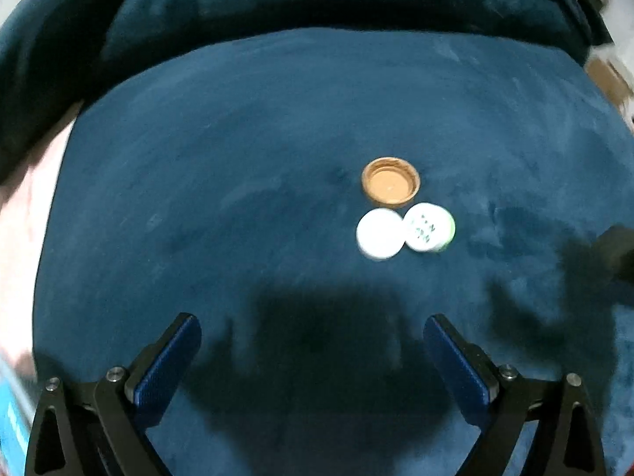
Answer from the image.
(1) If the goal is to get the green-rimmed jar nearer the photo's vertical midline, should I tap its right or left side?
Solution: right
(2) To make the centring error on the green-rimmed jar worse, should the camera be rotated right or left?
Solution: left
